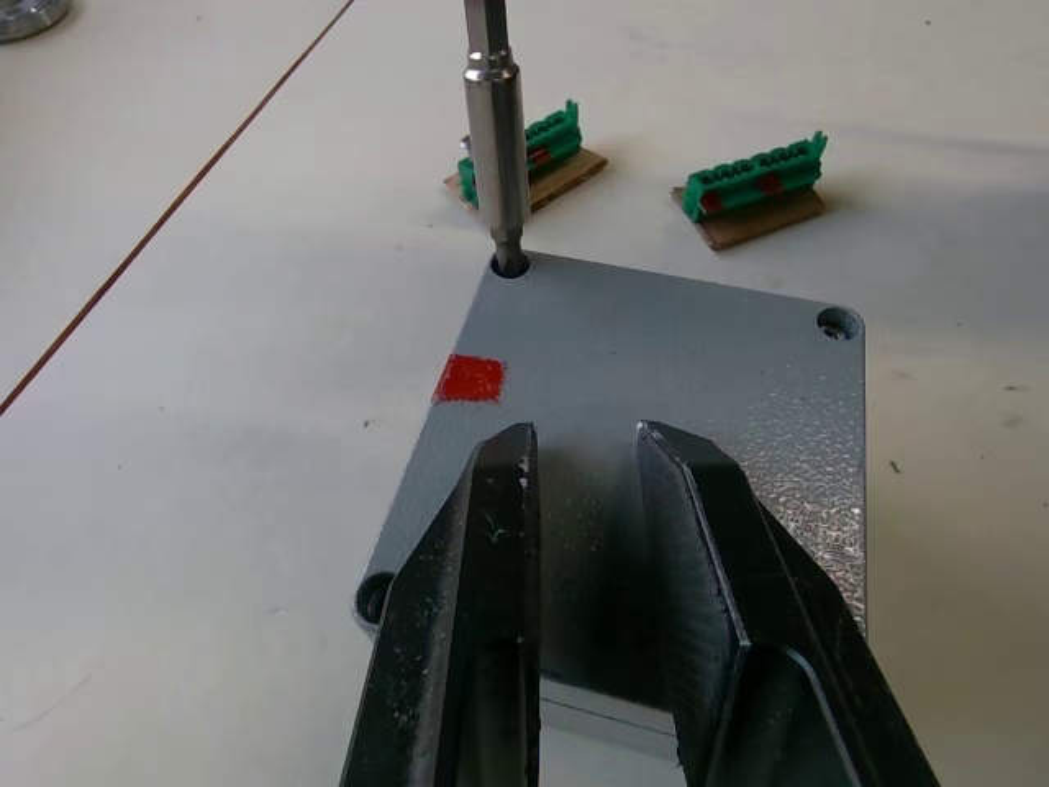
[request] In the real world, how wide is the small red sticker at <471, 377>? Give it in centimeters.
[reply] My estimate is 1.1 centimeters.
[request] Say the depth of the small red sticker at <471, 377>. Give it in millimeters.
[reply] Maybe 113 millimeters.
